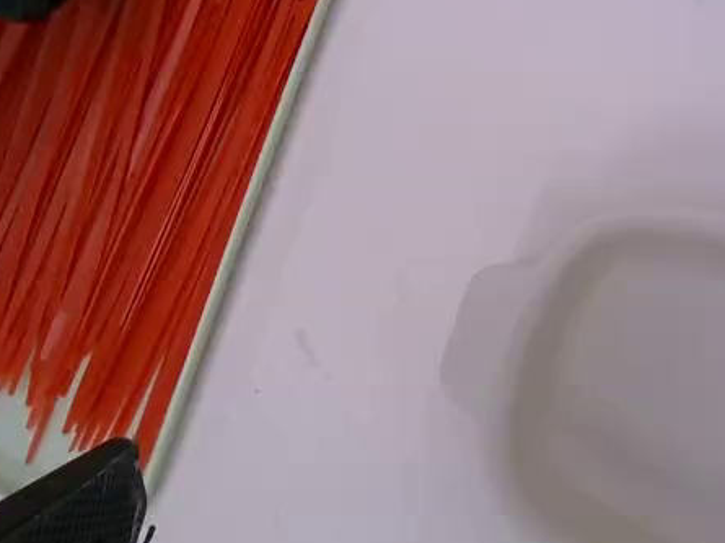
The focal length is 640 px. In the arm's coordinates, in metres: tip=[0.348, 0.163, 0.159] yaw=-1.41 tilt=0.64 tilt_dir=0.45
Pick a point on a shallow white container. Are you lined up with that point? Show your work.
Shallow white container: at (486, 309)
Spot straight below the gripper: (542, 381)
Offset right in the image ≈ -0.019 m
Offset up in the image ≈ 0.029 m
Image right, in the arm's axes = (cos(yaw), sin(yaw)) = (cos(-1.41), sin(-1.41)) = (0.160, -0.987)
Image up, in the arm's axes = (-sin(yaw), cos(yaw)) = (0.987, 0.160)
Move = offset right × image right + offset up × image up = -0.019 × (0.160, -0.987) + 0.029 × (0.987, 0.160) = (0.026, 0.023) m
Target = tip + move = (0.348, 0.163) + (0.026, 0.023) = (0.374, 0.186) m
Distance to move = √(0.026² + 0.023²) = 0.035 m
Lined up (within 0.02 m)? 0.035 ≥ 0.02, so no
